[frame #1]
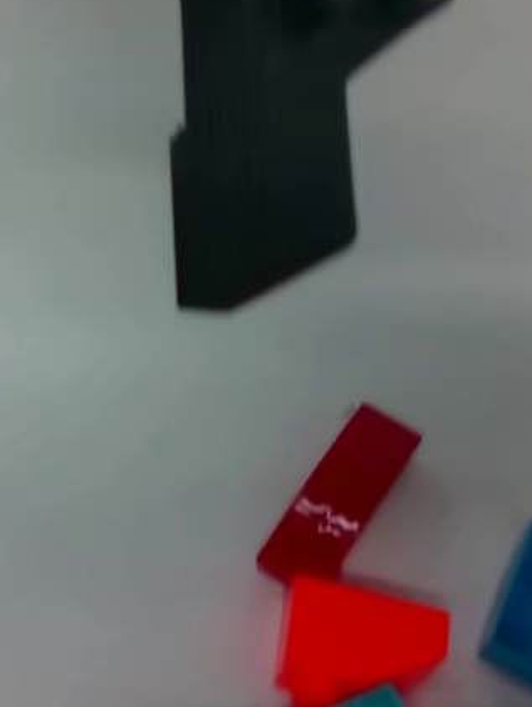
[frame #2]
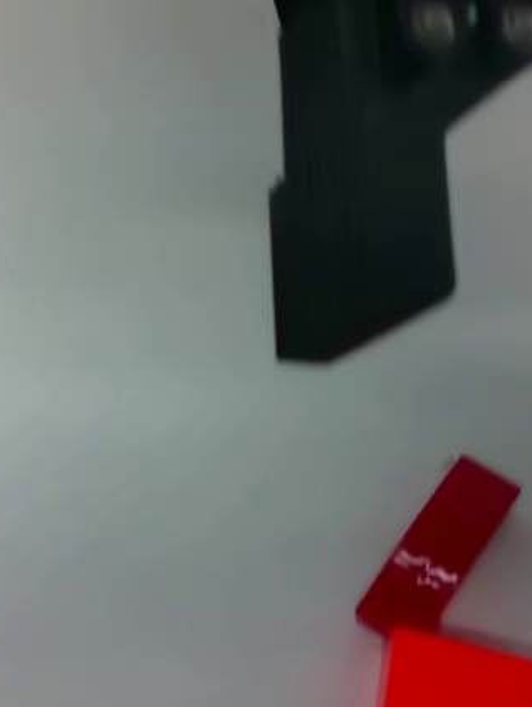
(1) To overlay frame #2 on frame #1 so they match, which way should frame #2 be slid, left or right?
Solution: Left.
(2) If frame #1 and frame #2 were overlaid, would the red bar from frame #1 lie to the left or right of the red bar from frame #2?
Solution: Left.
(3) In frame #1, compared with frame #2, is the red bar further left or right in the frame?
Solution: Left.
